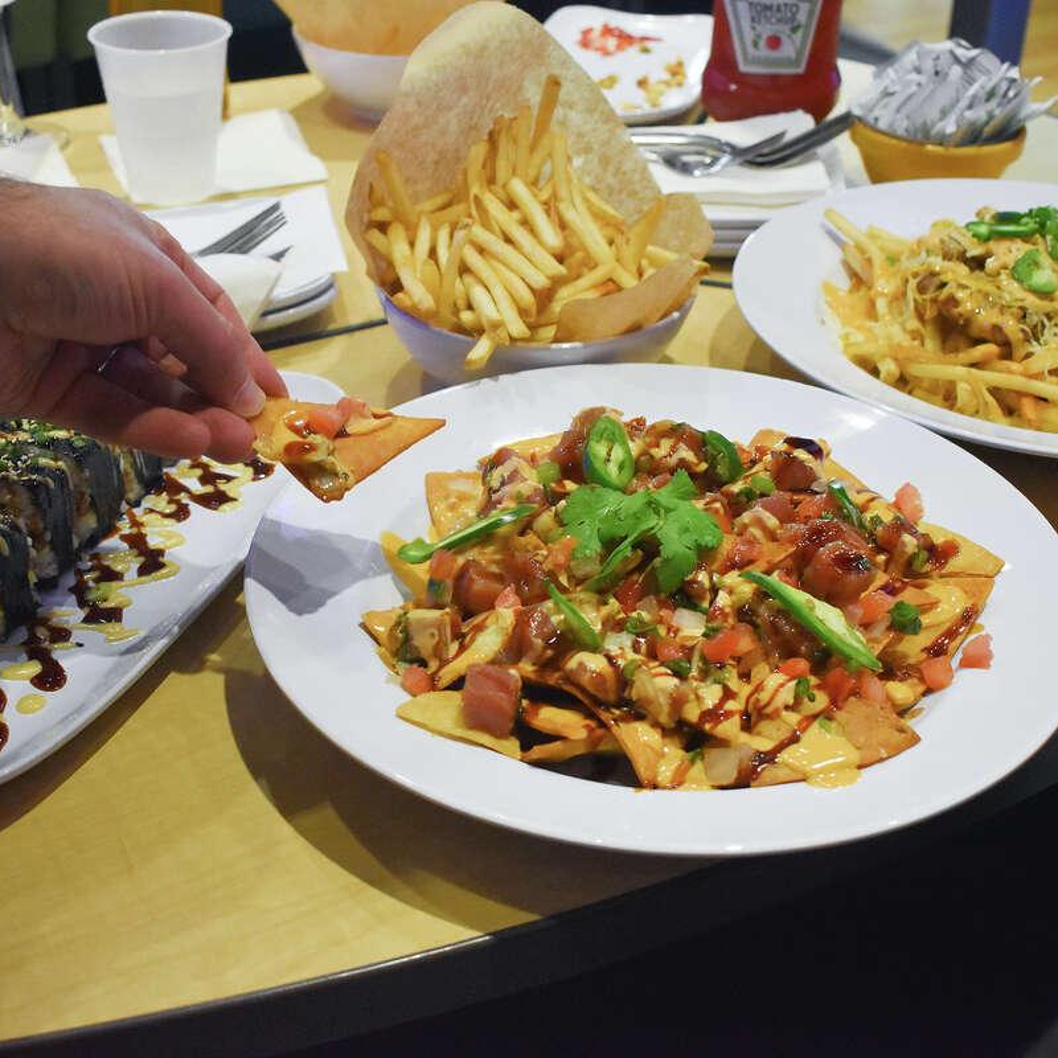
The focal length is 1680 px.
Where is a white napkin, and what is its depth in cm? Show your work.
Location: (249, 154)
Edge pixels: (106, 158), (324, 162)
Size in the image = √((324 − 106)² + (162 − 158)²) = 218 px
True size ≈ 13.6 cm
Depth = focal length × true size / size in the image = 1680 × 13.6 / 218 = 104.8 cm
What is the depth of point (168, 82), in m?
0.939
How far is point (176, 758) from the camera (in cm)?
61.0
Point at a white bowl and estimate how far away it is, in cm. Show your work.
Location: (524, 357)
Edge pixels: (404, 344), (667, 344)
Size in the image = 667 − 404 = 263 px
True size ≈ 11.9 cm
Depth = focal length × true size / size in the image = 1680 × 11.9 / 263 = 76.0 cm
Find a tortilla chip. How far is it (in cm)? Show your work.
Location: (343, 447)
Edge pixels: (255, 445), (443, 426)
Size in the image = √((443 − 255)² + (445 − 426)²) = 189 px
True size ≈ 7.2 cm
Depth = focal length × true size / size in the image = 1680 × 7.2 / 189 = 64.0 cm
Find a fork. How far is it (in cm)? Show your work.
Location: (753, 151)
Edge pixels: (659, 160), (854, 119)
Size in the image = √((854 − 659)² + (160 − 119)²) = 199 px
True size ≈ 11.4 cm
Depth = focal length × true size / size in the image = 1680 × 11.4 / 199 = 96.2 cm
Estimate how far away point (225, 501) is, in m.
0.725
